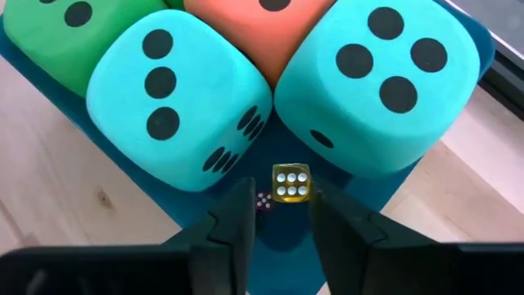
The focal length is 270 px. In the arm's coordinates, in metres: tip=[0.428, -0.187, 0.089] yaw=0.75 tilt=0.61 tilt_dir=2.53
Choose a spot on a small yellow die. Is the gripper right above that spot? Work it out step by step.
Small yellow die: pixel (292, 182)
Where the gripper would land: (286, 191)
Offset right in the image ~ 0.003 m
Offset up in the image ~ 0.003 m
Image right, in the arm's axes = (cos(yaw), sin(yaw)) = (cos(0.75), sin(0.75)) = (0.732, 0.682)
Image up, in the arm's axes = (-sin(yaw), cos(yaw)) = (-0.682, 0.732)
Move = offset right * image right + offset up * image up = 0.003 * (0.732, 0.682) + 0.003 * (-0.682, 0.732) = (0.000, 0.004) m
Target = tip + move = (0.428, -0.187) + (0.000, 0.004) = (0.428, -0.183) m
Distance to move = sqrt(0.000**2 + 0.004**2) = 0.004 m
Lined up (within 0.02 m)? 0.004 < 0.02, so yes
